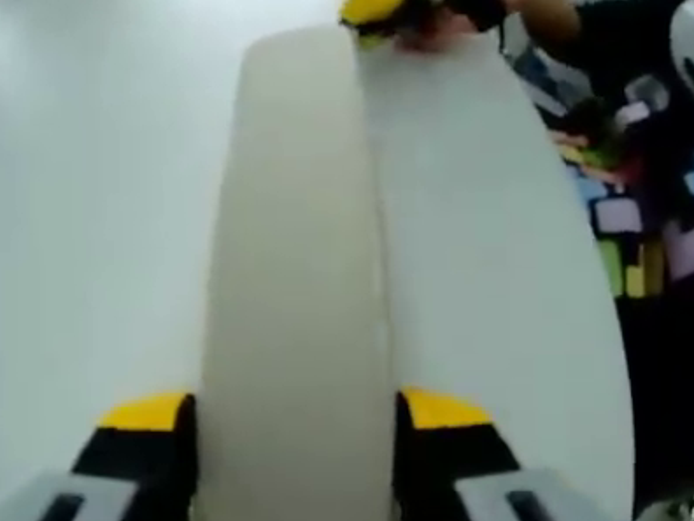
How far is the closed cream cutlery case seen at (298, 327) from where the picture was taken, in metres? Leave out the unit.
0.095
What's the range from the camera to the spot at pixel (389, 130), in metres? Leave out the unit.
0.194
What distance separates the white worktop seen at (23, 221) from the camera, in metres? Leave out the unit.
0.126
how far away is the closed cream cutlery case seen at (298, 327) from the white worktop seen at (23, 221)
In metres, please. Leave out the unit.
0.151
